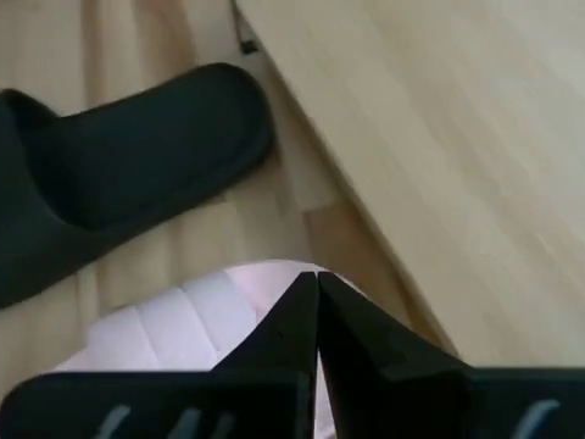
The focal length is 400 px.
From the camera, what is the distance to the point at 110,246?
0.764 ft

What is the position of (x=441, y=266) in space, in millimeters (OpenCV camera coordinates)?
(74, 23, 197)

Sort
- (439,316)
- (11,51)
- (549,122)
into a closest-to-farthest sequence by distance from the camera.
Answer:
(439,316), (549,122), (11,51)

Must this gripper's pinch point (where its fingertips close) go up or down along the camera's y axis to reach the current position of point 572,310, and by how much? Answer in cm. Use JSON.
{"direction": "down", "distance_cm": 2.4}

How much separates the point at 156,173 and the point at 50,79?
0.15m

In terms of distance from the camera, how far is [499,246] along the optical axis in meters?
0.20

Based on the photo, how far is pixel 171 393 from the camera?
34 millimetres

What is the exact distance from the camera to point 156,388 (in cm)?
3.4

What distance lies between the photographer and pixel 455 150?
215 mm

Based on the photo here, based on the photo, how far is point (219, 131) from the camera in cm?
24.1

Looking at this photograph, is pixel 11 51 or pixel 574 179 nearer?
pixel 574 179

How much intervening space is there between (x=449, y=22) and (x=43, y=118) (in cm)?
25.7

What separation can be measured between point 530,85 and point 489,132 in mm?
41

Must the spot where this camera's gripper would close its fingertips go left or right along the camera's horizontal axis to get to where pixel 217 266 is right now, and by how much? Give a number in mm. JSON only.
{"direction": "left", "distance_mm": 54}

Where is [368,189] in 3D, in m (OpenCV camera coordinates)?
(0.040, -0.016, 0.208)

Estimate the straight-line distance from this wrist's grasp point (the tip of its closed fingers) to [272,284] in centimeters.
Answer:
7.2

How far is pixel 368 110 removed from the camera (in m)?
0.23

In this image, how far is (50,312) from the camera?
232mm

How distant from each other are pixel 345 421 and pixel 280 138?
217mm

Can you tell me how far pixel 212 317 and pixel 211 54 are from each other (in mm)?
212

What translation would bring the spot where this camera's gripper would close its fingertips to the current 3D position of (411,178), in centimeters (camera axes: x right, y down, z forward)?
(5.4, -4.0, 10.0)

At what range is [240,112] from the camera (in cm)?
24.5

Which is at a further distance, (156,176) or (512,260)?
(156,176)

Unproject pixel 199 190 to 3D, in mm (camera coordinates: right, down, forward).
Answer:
(-56, -17, 235)

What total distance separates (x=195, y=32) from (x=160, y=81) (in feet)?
0.17

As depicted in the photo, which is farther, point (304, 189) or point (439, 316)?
point (304, 189)

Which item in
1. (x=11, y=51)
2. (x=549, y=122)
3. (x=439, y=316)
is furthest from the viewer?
(x=11, y=51)
